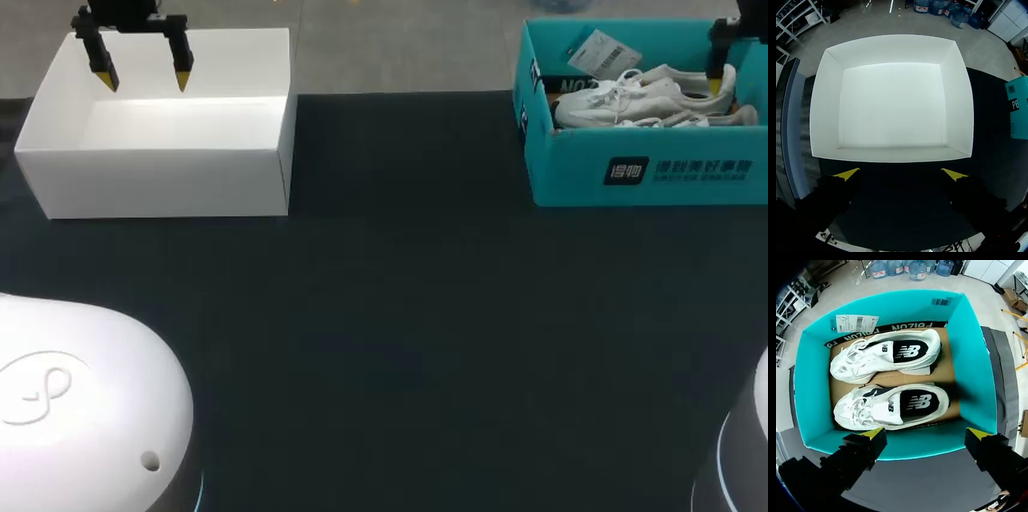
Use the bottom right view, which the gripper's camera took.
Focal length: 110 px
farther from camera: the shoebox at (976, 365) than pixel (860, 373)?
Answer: No
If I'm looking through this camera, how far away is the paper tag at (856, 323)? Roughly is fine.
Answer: It's 9 in away.
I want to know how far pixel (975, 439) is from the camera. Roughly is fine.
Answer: Approximately 3 in.
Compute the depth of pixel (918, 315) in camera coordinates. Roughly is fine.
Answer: That's 9 in.
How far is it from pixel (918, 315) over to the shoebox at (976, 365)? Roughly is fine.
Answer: Straight line: 7 in.
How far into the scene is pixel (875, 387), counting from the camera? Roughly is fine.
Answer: Approximately 10 in.
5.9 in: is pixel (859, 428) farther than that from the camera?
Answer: Yes
